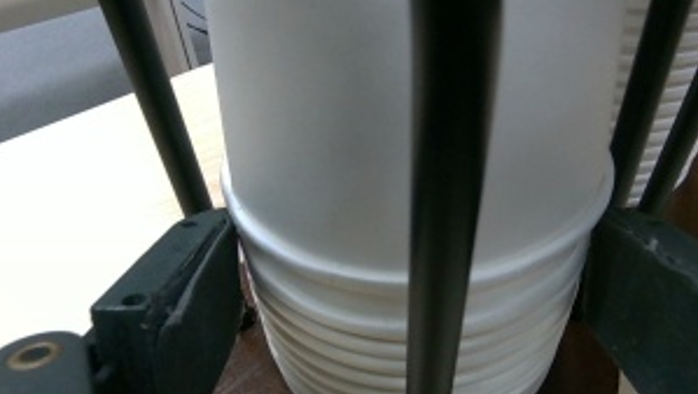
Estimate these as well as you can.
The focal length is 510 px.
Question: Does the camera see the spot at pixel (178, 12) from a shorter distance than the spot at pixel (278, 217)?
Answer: No.

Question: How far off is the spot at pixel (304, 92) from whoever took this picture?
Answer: 5.5 centimetres.

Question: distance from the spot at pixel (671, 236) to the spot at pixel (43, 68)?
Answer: 199.8 centimetres.

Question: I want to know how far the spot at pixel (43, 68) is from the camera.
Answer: 171.6 centimetres.

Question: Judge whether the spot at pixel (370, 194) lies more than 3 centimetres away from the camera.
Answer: Yes.

